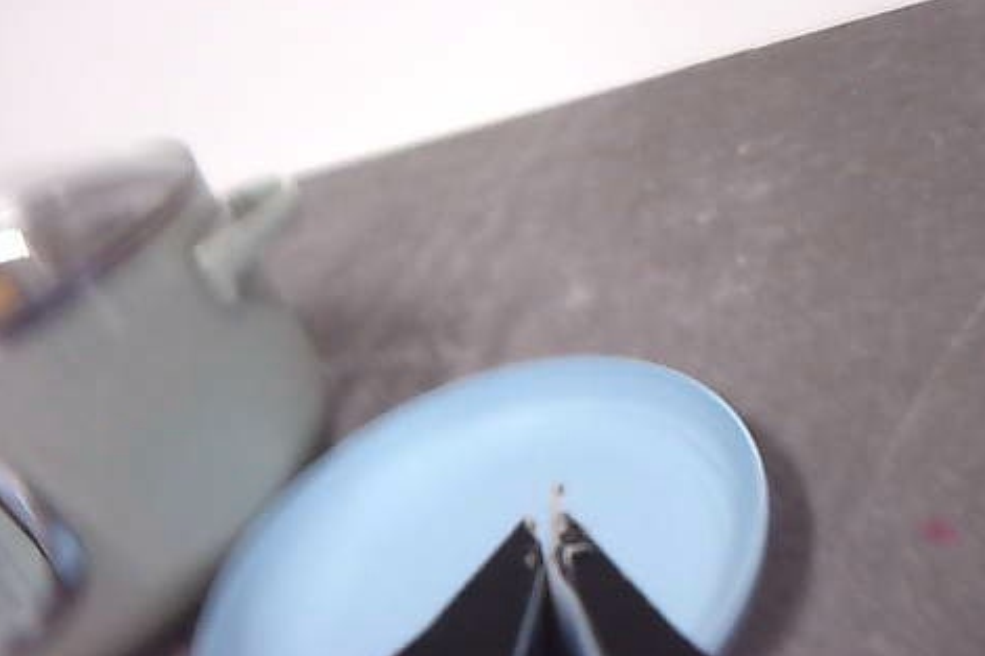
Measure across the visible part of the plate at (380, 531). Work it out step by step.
True size: about 20.0 cm
Edge pixels: (223, 572), (765, 484)
Size in the image = sqrt((765 - 223)^2 + (572 - 484)^2) = 549 px
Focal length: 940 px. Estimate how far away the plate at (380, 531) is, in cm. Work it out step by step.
Distance = focal length * true size / size in the image = 940 * 20.0 / 549 = 34.2 cm
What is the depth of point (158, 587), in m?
0.342
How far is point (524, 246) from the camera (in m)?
0.579
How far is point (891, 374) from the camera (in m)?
0.355
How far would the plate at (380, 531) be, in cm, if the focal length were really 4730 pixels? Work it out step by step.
Distance = focal length * true size / size in the image = 4730 * 20.0 / 549 = 172.3 cm
